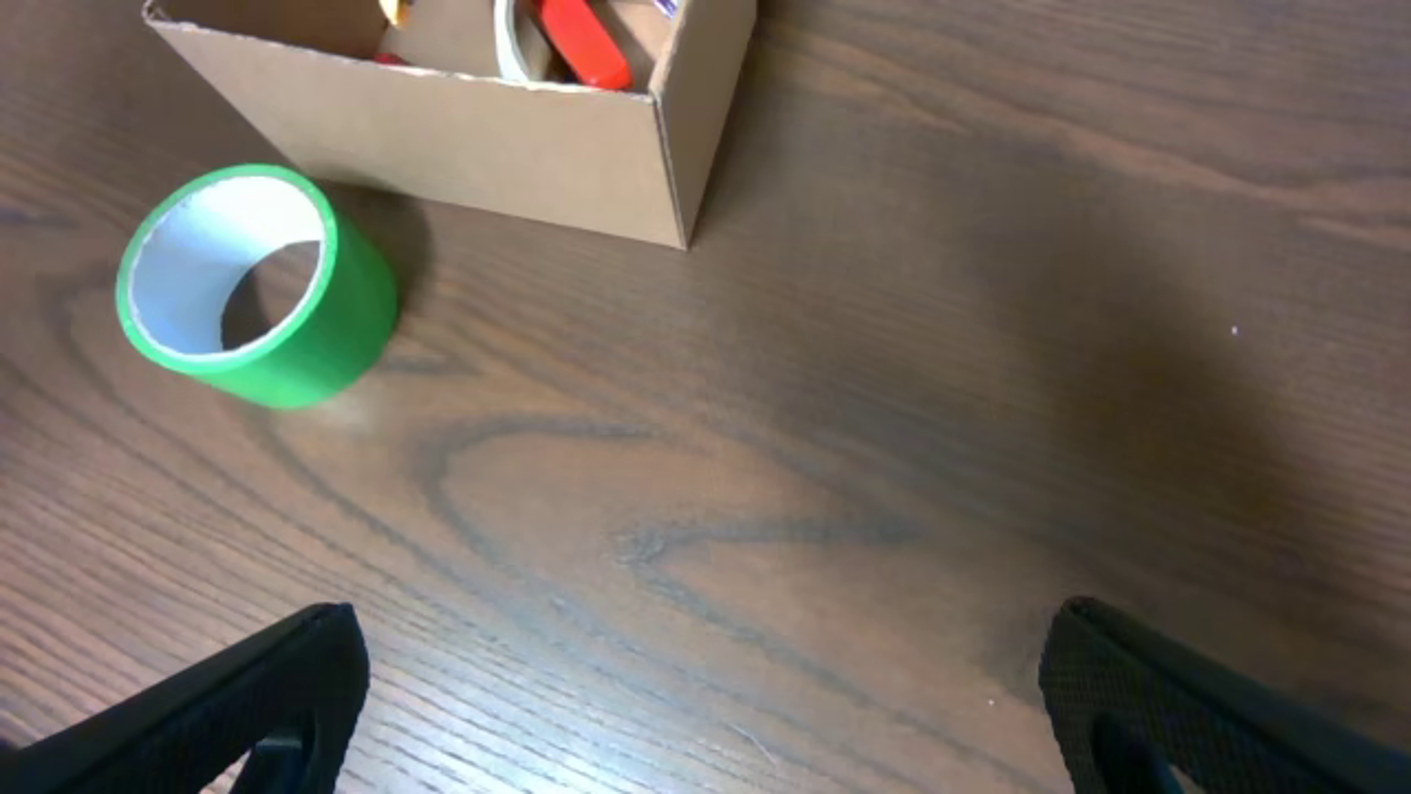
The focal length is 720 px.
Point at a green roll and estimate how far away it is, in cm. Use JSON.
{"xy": [252, 210], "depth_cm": 30.3}
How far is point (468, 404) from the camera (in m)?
0.300
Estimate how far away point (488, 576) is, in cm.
27.8
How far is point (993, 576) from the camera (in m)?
0.264
